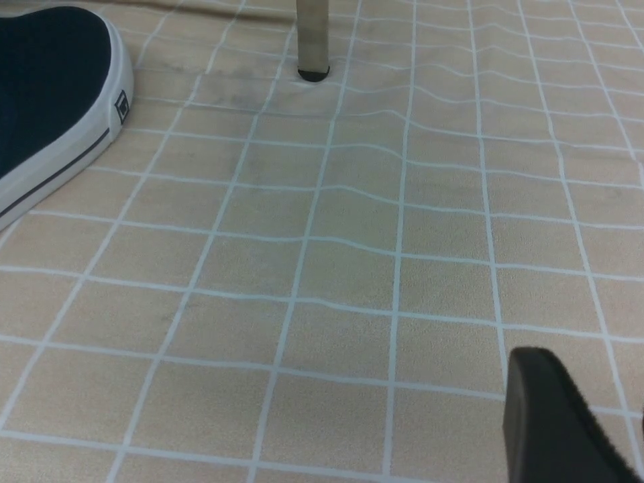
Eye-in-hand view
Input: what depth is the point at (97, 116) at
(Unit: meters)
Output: 0.358
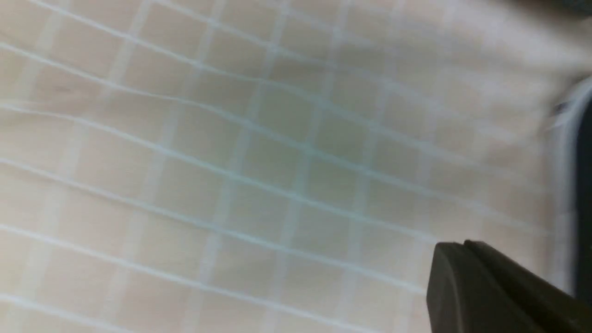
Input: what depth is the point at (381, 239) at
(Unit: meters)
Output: 0.304
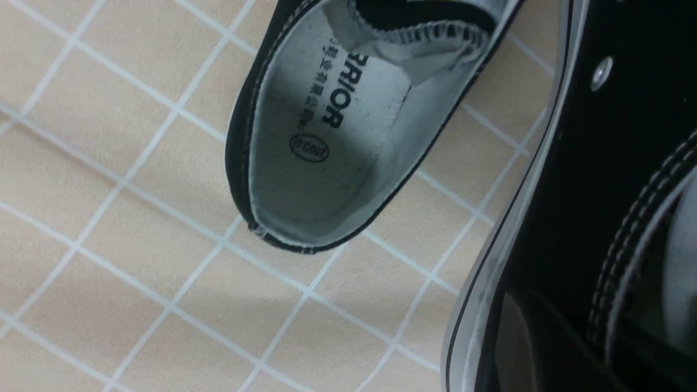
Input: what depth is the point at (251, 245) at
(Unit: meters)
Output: 0.228
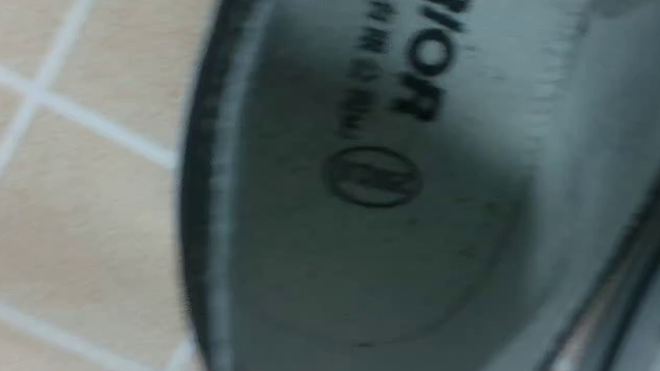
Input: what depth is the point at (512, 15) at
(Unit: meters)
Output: 0.168
